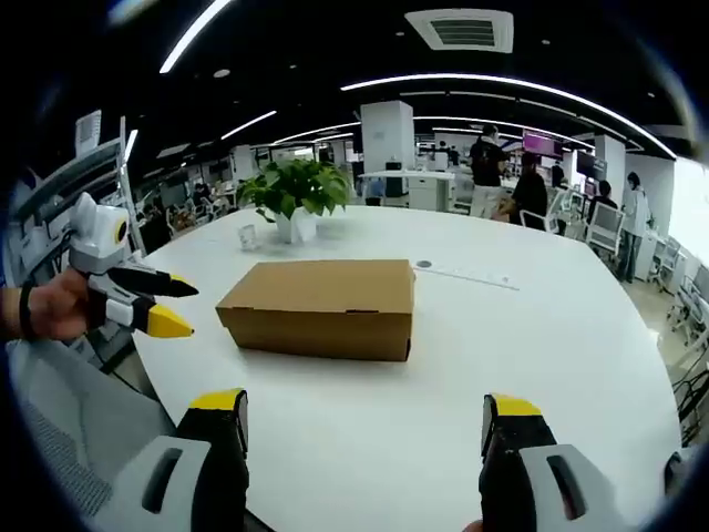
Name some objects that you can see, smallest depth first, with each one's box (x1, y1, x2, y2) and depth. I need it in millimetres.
brown cardboard box: [216, 260, 414, 361], 289 mm
white power strip: [412, 260, 520, 291], 524 mm
green potted plant: [237, 160, 350, 243], 641 mm
white office chair: [520, 211, 558, 234], 1861 mm
white office chair: [449, 174, 474, 215], 2611 mm
white cabinet: [408, 177, 449, 212], 2943 mm
white office chair: [196, 197, 214, 226], 4371 mm

